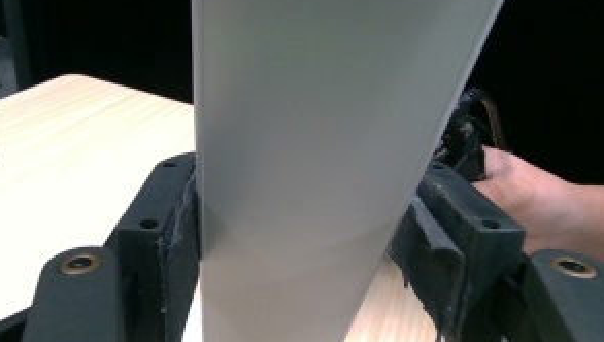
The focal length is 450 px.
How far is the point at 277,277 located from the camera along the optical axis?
3.64 inches

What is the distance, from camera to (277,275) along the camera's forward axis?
9.2 cm

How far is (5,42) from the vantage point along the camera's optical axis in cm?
205.6

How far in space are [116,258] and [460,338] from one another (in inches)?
2.41

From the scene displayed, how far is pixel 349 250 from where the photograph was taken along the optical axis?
3.52 inches

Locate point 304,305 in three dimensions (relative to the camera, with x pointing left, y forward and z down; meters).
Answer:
(0.000, 0.099, 0.030)

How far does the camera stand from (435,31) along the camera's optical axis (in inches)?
2.48

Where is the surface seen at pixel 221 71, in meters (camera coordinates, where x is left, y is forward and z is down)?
(0.012, 0.068, -0.015)

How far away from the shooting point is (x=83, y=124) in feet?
1.71

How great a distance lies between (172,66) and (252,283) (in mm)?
1377

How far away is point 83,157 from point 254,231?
438 mm

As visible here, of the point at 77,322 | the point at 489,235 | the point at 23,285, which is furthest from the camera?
the point at 23,285

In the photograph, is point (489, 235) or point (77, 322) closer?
point (77, 322)

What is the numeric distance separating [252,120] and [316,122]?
0.034 ft

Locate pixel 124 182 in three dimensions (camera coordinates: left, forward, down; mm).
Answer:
(178, 435, 11)

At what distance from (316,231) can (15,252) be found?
34.0 centimetres

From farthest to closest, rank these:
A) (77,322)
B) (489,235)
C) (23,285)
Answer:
(23,285) > (489,235) > (77,322)

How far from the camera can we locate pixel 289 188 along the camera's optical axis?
79mm

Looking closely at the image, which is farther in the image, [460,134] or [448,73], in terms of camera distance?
[460,134]

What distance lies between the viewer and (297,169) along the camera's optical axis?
7.7 cm

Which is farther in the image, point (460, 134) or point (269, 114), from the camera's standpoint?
point (460, 134)

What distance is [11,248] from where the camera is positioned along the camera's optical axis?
33.5cm
